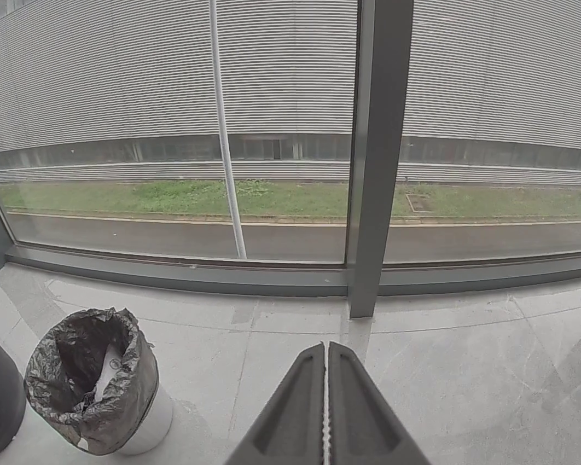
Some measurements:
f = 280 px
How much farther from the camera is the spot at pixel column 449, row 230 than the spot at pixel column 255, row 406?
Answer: 19.7 centimetres
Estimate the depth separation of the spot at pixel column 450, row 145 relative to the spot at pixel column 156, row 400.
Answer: 15.0 centimetres
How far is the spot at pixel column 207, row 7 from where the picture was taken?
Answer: 51.4 centimetres
